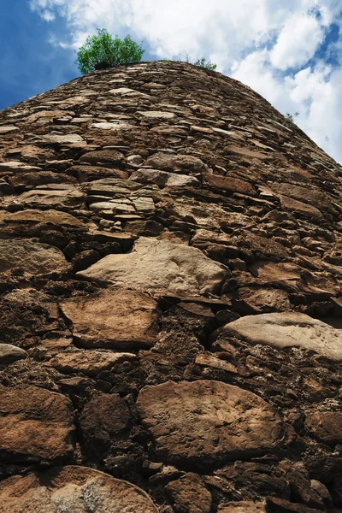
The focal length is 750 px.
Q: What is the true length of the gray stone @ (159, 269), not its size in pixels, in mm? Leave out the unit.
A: 450
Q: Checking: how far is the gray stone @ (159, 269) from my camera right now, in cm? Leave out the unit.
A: 221.0
